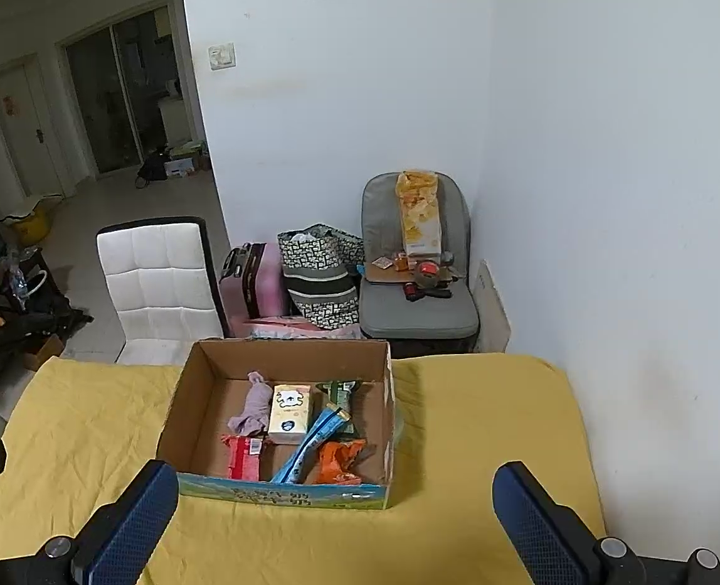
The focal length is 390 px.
Input: Find the distance between the point at <283, 516> and the cardboard box @ <192, 396>. (Unit: millimeters)
Output: The cardboard box @ <192, 396> lies at a distance from the point at <283, 516> of about 246 mm.
Input: Which sits in front relative to the camera, the cardboard box @ <192, 396> or the point at <375, 334>?
Output: Between the cardboard box @ <192, 396> and the point at <375, 334>, the lens is nearest to the cardboard box @ <192, 396>.
Input: What is the depth value of the point at <397, 42> (millimeters)?
Output: The estimated depth of the point at <397, 42> from the camera is 1041 mm.
Input: Distance of the point at <283, 516> from the lens (millimeters)?
Output: Looking through the camera, the point at <283, 516> is about 485 mm away.
Input: Please report the distance between the lens and the point at <360, 275>. (Unit: millimeters)
Output: From the viewpoint of this photo, the point at <360, 275> is 1422 mm away.
Input: Kindly provide the distance between the point at <397, 42> and the point at <75, 167>. (Unit: millimeters)
Output: As the crow flies, the point at <397, 42> to the point at <75, 167> is 4258 mm.
Input: I want to know how far the point at <52, 253> is from the camera. (Unit: millimeters)
Output: Along the camera's viewing axis, the point at <52, 253> is 2488 mm out.
Input: What's the camera depth reading for the point at <75, 167> (millimeters)?
Output: In this image, the depth of the point at <75, 167> is roughly 3474 mm.
